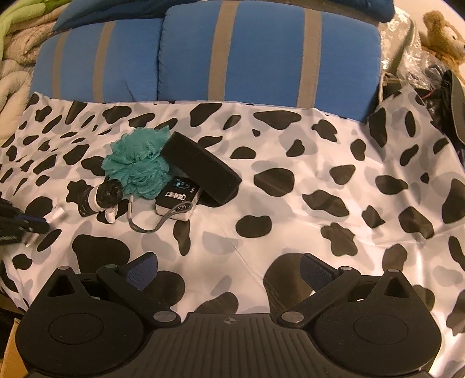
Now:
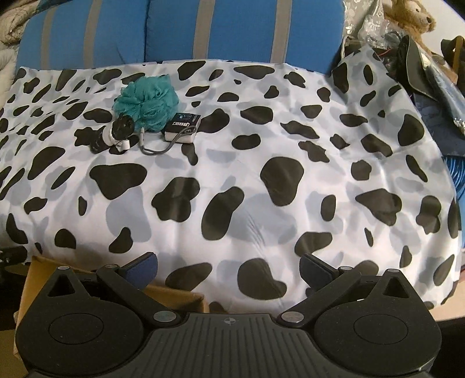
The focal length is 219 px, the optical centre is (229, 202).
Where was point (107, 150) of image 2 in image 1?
[94, 215]
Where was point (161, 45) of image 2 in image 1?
[173, 82]
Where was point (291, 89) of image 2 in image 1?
[320, 144]
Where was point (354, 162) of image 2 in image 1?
[388, 248]
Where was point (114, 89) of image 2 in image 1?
[119, 133]
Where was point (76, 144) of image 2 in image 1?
[67, 199]
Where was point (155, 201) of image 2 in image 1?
hidden
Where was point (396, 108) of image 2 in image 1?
[443, 170]
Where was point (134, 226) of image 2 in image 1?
hidden
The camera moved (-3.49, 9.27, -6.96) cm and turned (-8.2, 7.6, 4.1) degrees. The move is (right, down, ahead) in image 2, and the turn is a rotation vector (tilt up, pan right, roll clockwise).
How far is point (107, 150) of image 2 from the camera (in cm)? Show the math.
In image 1: (94, 215)
Lens distortion: too large to triangulate
Depth ≈ 35.1 cm
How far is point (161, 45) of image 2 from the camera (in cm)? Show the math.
In image 1: (173, 82)
Lens distortion: too large to triangulate
Depth ≈ 50.5 cm
